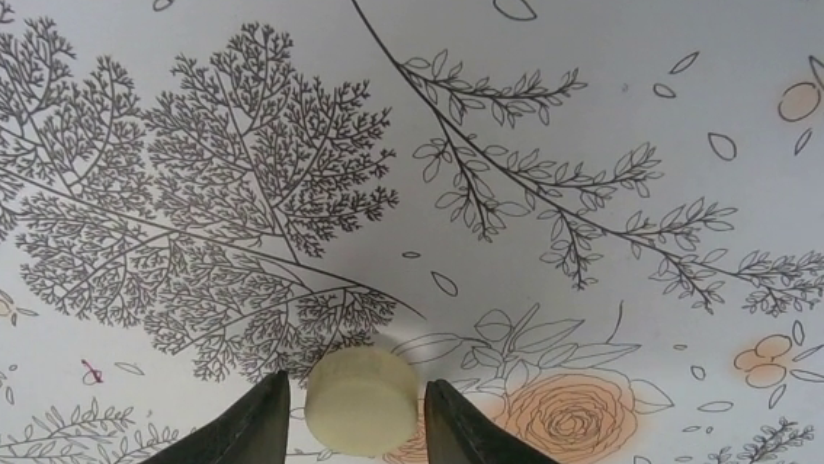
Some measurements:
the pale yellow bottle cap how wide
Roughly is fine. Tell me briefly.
The pale yellow bottle cap: about 3 centimetres.
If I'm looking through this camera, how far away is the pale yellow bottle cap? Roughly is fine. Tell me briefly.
Approximately 14 centimetres.
